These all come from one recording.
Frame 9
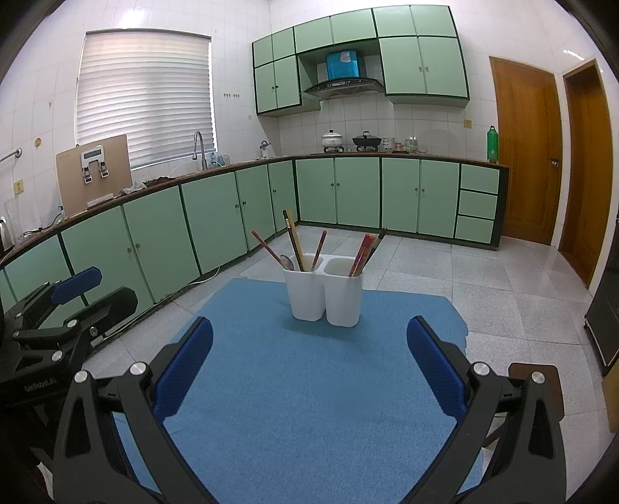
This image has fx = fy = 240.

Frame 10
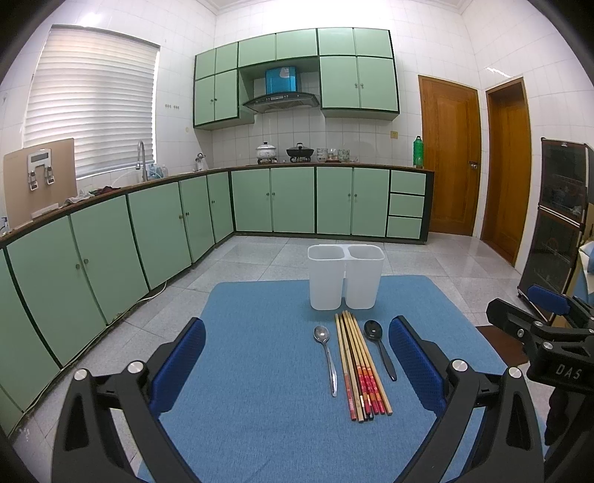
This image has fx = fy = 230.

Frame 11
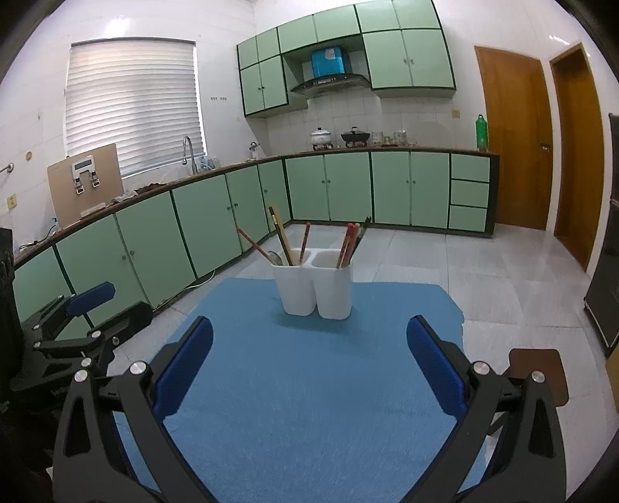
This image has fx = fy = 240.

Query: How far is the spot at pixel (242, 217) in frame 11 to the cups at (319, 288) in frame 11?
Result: approx. 1.7 m
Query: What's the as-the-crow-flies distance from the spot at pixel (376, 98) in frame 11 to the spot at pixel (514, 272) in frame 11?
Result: approx. 2.1 m
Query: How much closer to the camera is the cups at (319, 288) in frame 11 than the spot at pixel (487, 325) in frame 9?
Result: 0.5 m
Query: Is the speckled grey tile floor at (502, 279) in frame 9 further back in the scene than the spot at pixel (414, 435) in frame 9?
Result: yes
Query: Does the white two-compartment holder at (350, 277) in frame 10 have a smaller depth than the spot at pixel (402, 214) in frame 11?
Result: yes
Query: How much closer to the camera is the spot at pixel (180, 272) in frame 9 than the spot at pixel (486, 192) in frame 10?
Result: 0.6 m
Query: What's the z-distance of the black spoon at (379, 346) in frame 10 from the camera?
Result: approx. 0.4 m
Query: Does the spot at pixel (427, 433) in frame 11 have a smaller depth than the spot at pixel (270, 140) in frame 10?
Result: yes
